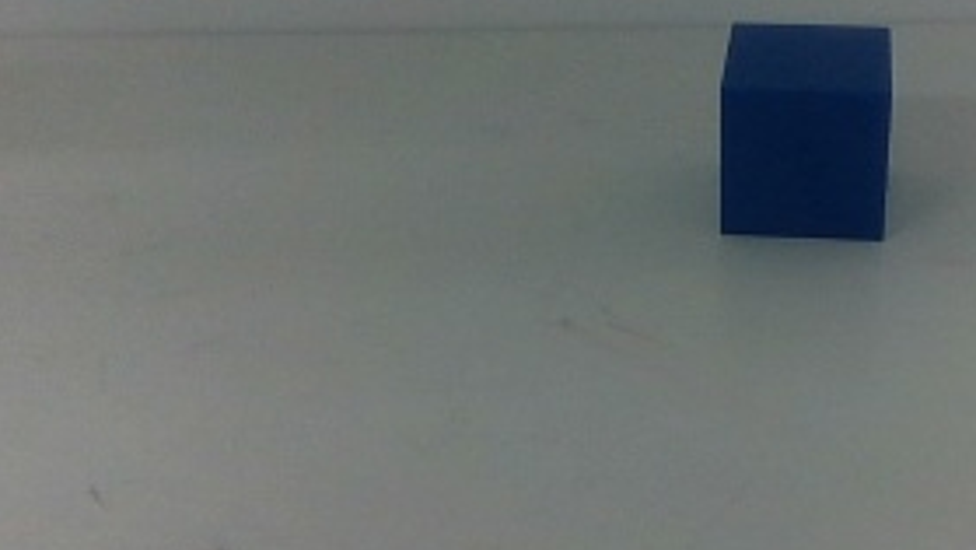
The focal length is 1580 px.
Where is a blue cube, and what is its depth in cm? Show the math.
Position in the image: (806, 131)
Edge pixels: (806, 26), (806, 236)
Size in the image = 236 - 26 = 210 px
Actual size: about 6.8 cm
Distance from the camera = focal length * actual size / size in the image = 1580 * 6.8 / 210 = 51.2 cm
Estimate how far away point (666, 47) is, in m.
0.630
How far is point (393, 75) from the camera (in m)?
0.611
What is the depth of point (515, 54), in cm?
63.0
